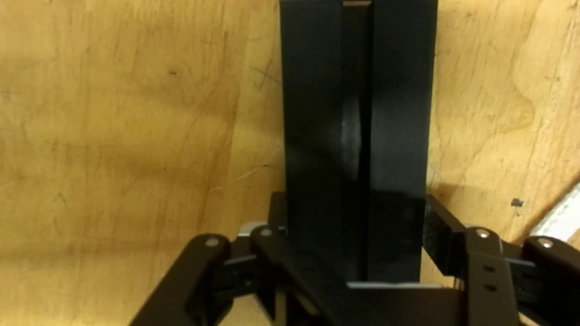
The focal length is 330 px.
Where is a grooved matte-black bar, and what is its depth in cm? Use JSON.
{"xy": [405, 17], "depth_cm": 13.2}
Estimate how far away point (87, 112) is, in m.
0.162
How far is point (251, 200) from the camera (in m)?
0.171
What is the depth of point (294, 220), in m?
0.146
